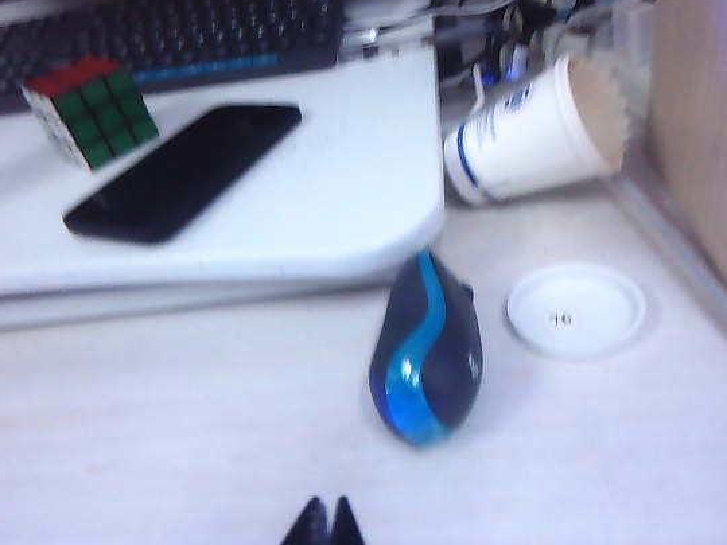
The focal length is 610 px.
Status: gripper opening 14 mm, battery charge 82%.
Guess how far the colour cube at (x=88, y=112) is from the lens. 42.8 centimeters or so.
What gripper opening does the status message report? The reported gripper opening is 14 mm.
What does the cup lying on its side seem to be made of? The cup seems to be made of paper.
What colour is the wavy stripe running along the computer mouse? Bright blue
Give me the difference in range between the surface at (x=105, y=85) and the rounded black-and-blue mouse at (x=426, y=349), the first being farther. The gap is 18.1 centimeters.
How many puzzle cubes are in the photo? One puzzle cube
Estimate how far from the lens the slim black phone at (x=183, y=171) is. The depth is 38.8 centimeters.
